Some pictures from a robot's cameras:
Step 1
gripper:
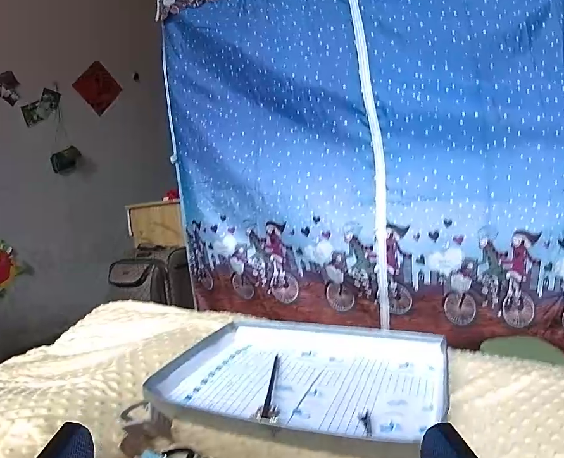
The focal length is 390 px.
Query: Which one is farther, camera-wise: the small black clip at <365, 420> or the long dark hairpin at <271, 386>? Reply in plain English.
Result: Between the small black clip at <365, 420> and the long dark hairpin at <271, 386>, the greater distance from the camera belongs to the long dark hairpin.
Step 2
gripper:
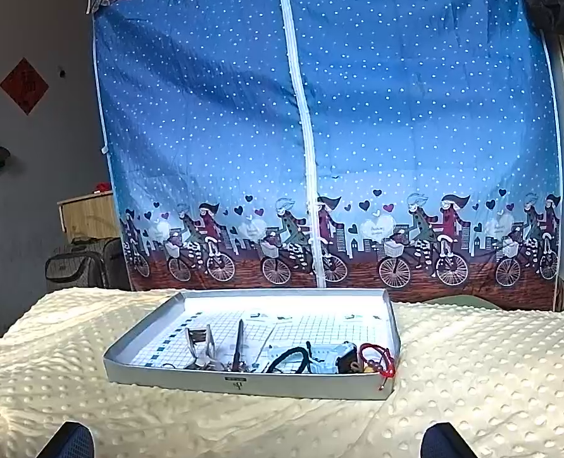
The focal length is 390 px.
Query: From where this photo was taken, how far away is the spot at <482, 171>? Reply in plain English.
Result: The spot at <482, 171> sits 995 mm from the camera.
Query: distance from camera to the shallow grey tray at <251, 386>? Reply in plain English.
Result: The shallow grey tray at <251, 386> is at a depth of 381 mm.
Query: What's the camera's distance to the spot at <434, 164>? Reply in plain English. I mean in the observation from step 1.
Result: Looking through the camera, the spot at <434, 164> is about 998 mm away.
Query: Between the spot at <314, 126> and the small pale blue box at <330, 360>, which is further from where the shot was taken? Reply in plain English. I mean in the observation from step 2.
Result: Depth comparison of the small pale blue box at <330, 360> and the spot at <314, 126>: the farther is the spot at <314, 126>.
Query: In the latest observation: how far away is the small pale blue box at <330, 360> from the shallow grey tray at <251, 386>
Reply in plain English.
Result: distance from the shallow grey tray at <251, 386> to the small pale blue box at <330, 360> is roughly 88 mm
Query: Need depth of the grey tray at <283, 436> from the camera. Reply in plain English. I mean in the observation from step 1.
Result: Seen from the camera, the grey tray at <283, 436> lies at a depth of 348 mm.
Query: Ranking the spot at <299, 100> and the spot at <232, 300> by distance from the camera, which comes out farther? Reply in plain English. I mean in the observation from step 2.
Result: Of the pair the spot at <299, 100> and the spot at <232, 300>, the one farther out is the spot at <299, 100>.
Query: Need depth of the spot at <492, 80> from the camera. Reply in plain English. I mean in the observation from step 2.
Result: The distance from the camera to the spot at <492, 80> is 957 mm.
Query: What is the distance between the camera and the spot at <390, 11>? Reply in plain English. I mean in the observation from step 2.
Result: Measured from the camera, the spot at <390, 11> is 1001 mm away.
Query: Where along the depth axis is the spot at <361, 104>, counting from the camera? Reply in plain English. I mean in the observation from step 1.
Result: The camera sees the spot at <361, 104> at a depth of 1072 mm.
